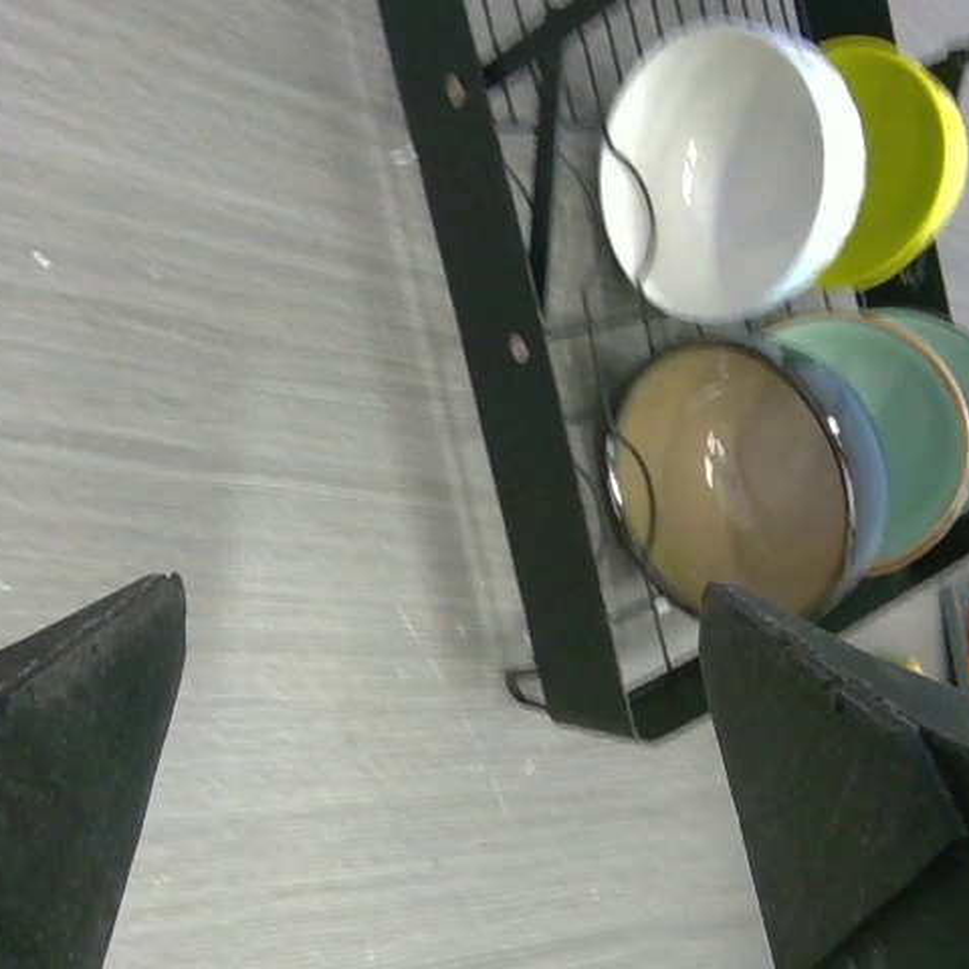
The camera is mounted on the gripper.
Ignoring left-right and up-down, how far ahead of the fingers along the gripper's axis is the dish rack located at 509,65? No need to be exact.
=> approximately 215 mm
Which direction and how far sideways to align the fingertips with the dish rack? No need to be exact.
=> 21 mm right
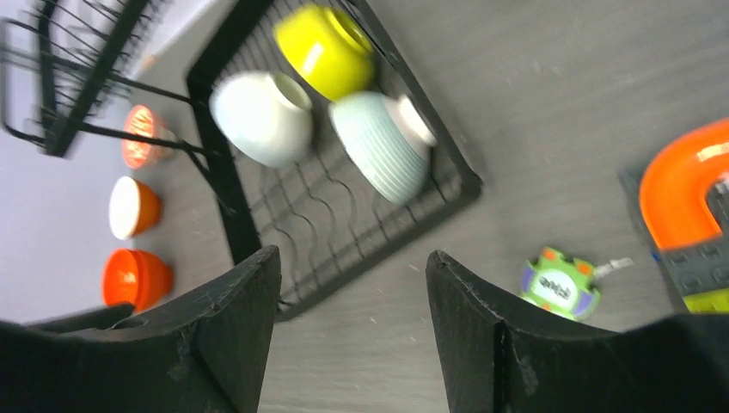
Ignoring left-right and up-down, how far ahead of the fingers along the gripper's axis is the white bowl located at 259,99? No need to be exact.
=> approximately 254 mm
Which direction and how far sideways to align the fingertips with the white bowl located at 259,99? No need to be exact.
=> 101 mm left
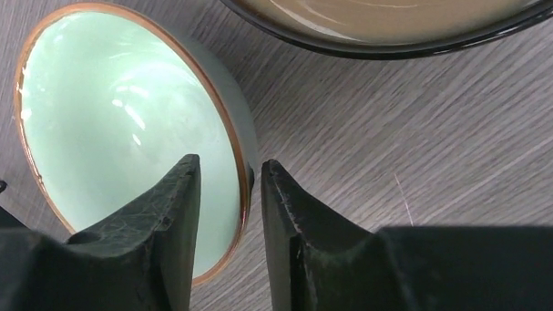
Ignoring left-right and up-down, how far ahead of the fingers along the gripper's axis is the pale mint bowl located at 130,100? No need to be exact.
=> approximately 41 mm
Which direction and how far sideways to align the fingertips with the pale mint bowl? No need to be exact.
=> 46 mm left
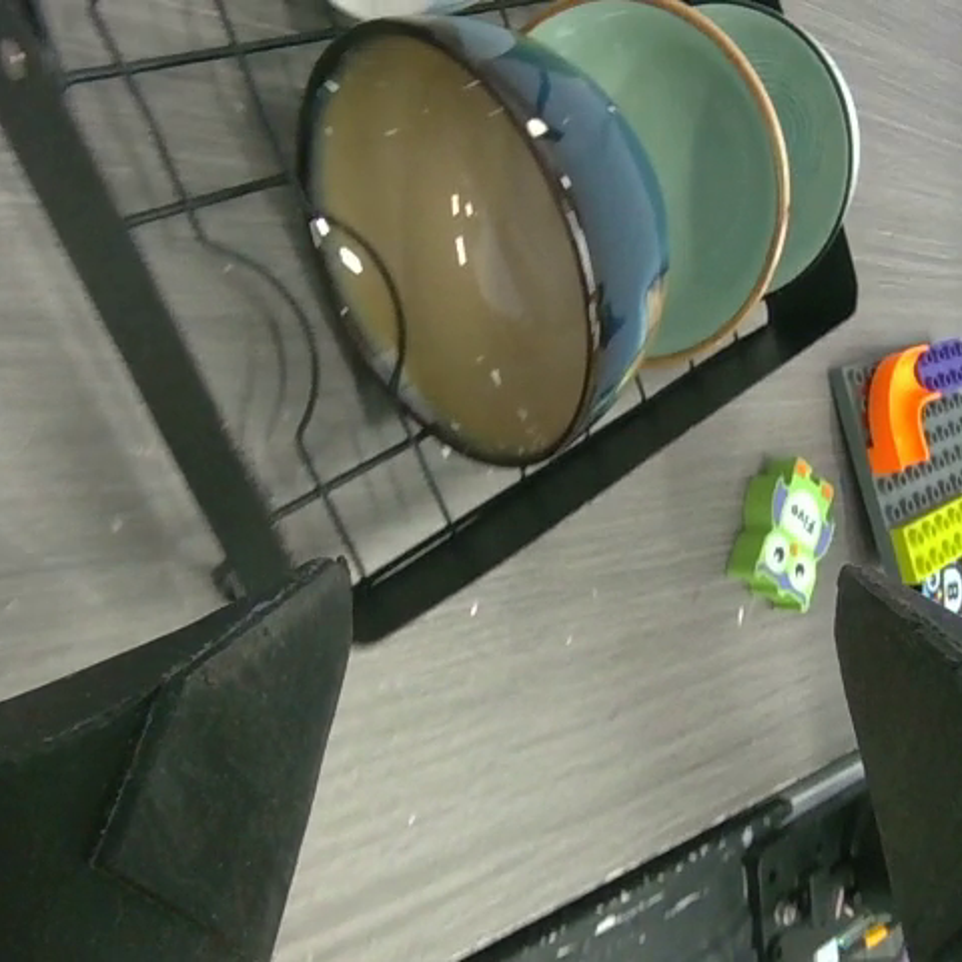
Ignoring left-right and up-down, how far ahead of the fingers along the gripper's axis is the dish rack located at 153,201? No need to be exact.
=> approximately 146 mm
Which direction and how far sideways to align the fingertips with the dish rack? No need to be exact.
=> 132 mm left
